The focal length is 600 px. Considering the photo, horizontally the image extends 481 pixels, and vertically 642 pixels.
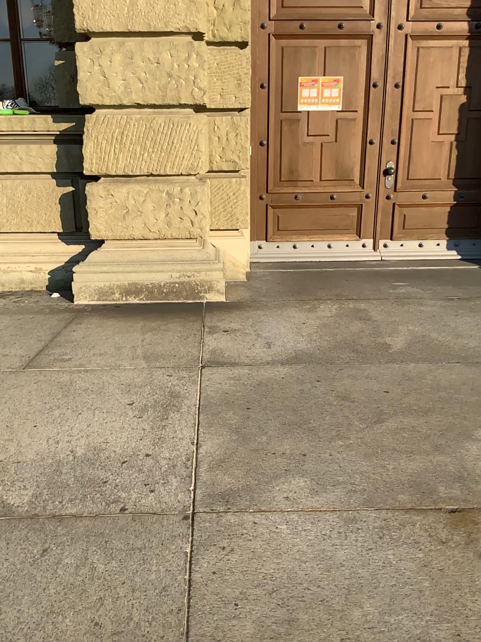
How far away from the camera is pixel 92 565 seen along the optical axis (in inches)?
76.0

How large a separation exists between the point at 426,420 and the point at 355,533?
0.96 meters

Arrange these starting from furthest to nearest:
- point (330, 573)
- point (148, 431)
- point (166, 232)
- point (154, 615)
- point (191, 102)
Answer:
point (166, 232) → point (191, 102) → point (148, 431) → point (330, 573) → point (154, 615)

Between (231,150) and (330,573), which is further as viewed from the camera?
(231,150)

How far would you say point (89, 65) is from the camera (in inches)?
173

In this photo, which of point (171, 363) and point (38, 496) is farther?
point (171, 363)

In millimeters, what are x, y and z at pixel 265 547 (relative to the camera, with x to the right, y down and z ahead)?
(81, 748, 2008)

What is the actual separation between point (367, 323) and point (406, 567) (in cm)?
241

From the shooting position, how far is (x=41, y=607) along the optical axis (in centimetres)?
176

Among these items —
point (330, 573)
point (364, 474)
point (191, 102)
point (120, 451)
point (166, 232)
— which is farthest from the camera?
point (166, 232)

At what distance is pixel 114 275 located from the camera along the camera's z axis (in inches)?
185

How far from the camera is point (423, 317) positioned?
4267mm

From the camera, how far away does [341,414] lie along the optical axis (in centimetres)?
293

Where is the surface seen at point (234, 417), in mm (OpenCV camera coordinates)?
(-32, 463, 2909)

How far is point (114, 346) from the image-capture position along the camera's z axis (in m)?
3.80

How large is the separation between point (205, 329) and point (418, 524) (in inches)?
88.7

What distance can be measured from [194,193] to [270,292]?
100 centimetres

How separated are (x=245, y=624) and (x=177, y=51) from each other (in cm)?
393

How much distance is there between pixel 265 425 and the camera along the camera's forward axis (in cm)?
283

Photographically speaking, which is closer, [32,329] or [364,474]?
[364,474]

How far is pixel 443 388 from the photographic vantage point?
3.18 m

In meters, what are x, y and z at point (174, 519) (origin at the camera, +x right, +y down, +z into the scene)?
(-0.24, 0.71, 2.16)

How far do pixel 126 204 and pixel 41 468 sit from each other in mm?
2741
